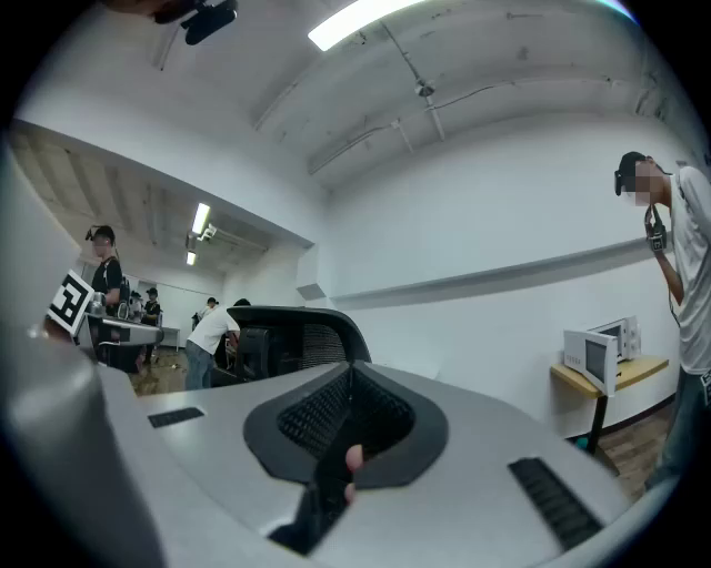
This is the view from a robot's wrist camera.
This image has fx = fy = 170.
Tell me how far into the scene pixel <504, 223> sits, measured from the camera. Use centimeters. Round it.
approximately 103 cm
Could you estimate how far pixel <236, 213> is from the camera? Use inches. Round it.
approximately 56 in
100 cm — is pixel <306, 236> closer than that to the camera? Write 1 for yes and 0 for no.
0
